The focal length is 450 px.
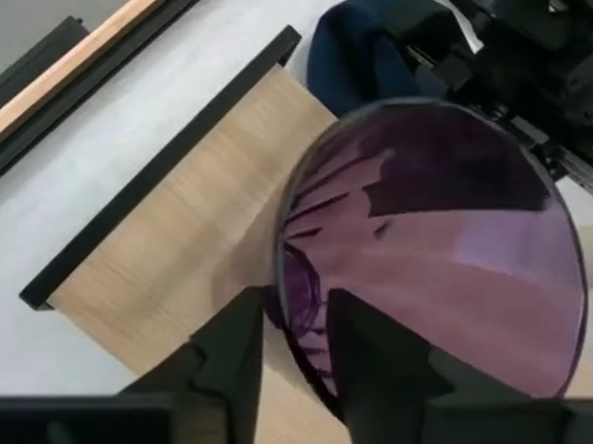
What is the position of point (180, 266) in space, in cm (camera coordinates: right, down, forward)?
(-6.6, 2.5, 24.7)

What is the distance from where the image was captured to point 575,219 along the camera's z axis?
0.547 meters

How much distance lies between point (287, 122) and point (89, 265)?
0.499 ft

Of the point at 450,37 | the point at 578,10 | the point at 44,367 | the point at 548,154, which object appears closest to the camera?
the point at 578,10

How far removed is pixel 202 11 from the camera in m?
0.449

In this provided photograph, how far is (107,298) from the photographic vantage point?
229 millimetres

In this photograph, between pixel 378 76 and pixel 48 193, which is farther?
pixel 378 76

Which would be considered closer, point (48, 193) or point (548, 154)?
point (548, 154)

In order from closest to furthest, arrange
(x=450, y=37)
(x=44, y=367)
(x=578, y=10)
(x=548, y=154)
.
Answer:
(x=578, y=10) < (x=548, y=154) < (x=450, y=37) < (x=44, y=367)

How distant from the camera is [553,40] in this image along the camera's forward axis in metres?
0.176

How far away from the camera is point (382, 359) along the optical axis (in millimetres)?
72

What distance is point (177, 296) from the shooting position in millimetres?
243

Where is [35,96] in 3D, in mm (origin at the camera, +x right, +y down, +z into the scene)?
(-222, -107, 359)

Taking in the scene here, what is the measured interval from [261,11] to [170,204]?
30.6 cm

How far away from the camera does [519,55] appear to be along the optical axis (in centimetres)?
20.6

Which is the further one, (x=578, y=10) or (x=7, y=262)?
(x=7, y=262)

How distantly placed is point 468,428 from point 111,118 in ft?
1.366

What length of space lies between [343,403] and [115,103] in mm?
389

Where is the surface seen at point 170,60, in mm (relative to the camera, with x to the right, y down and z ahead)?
(-124, -158, 429)

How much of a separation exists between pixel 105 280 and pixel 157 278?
0.091 feet

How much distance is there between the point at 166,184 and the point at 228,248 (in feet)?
0.170

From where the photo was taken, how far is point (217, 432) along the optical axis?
1.88 inches

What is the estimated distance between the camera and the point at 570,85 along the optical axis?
0.193 metres
